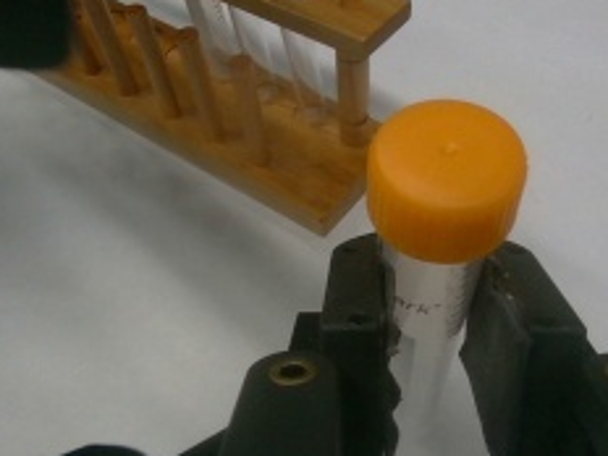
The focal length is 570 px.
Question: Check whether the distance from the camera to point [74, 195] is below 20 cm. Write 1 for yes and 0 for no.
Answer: 0

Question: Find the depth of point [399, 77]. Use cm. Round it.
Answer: 33 cm

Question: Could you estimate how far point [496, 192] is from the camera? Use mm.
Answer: 59 mm

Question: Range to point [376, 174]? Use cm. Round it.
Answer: 6 cm

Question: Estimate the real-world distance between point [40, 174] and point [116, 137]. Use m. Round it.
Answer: 0.04 m

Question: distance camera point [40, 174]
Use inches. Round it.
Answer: 12 in

